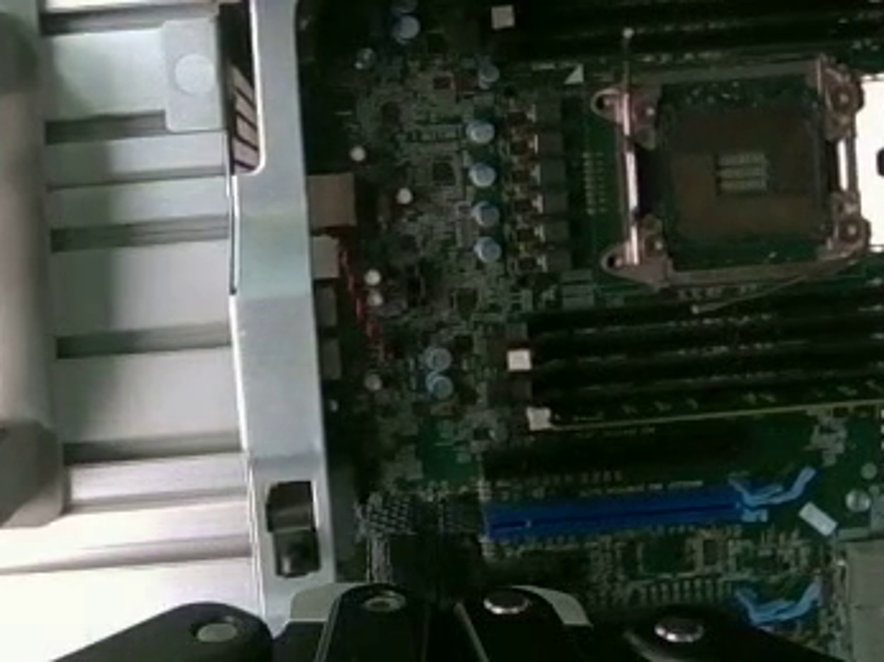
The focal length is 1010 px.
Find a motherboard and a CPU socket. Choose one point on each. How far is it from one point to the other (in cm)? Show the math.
Motherboard: pixel (722, 230), depth ≈ 35.1 cm
CPU socket: pixel (734, 154), depth ≈ 35.1 cm
Gap across the image ≈ 2.7 cm
Depth gap = 35.1 - 35.1 = 0.0 cm
Distance = √(gap across the image² + depth gap²) = √(2.7² + 0.0²) = 2.7 cm
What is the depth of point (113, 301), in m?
0.368
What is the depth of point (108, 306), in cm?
36.8
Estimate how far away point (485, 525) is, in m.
0.353
